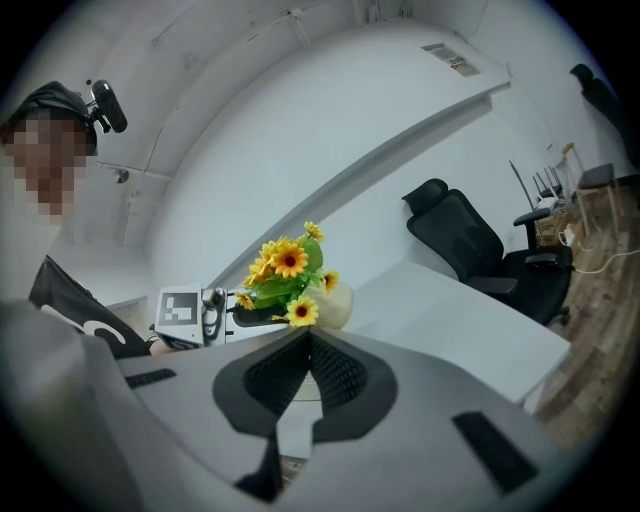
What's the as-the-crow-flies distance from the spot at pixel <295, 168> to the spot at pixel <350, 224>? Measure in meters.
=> About 0.524m.
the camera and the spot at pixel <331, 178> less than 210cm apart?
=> yes
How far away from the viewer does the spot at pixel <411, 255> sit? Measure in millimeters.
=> Looks like 917mm.
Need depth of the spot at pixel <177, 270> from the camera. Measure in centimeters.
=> Roughly 137.7cm.
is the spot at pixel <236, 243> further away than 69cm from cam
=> yes
